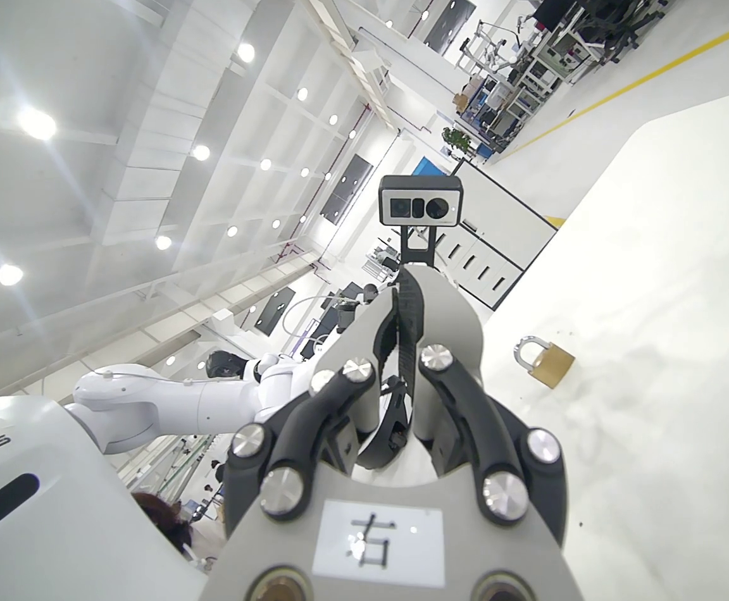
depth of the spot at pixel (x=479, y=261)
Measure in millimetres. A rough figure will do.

Somewhere near 2139 mm.

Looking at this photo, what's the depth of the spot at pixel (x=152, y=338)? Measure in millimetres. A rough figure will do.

Close to 5113 mm.

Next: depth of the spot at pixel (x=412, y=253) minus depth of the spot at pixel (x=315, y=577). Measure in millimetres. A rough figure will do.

Roughly 237 mm farther from the camera.

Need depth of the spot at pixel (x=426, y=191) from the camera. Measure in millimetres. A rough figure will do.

Depth: 230 mm.

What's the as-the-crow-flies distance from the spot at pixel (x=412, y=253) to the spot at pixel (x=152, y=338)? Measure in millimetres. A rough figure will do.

My estimate is 6018 mm.

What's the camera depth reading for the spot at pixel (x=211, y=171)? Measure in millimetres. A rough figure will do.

4363 mm.

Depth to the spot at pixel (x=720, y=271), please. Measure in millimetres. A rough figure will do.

211 mm from the camera.

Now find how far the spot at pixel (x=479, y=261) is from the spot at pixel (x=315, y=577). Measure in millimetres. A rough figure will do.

They're about 2284 mm apart.

